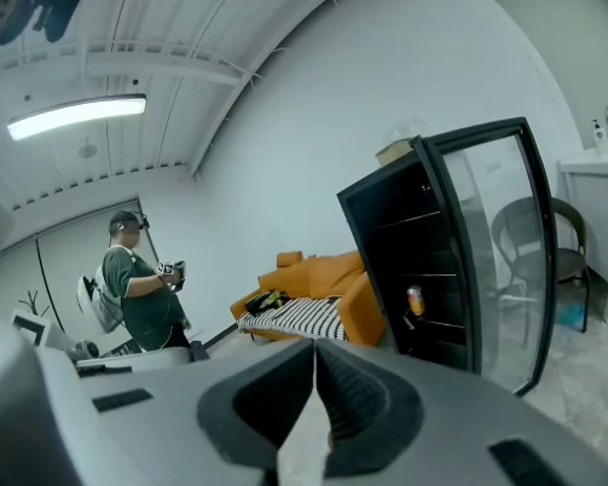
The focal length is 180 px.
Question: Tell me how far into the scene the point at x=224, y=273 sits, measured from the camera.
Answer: The point at x=224, y=273 sits about 273 cm away.

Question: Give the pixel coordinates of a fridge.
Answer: x=430, y=266

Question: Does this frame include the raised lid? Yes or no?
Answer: No

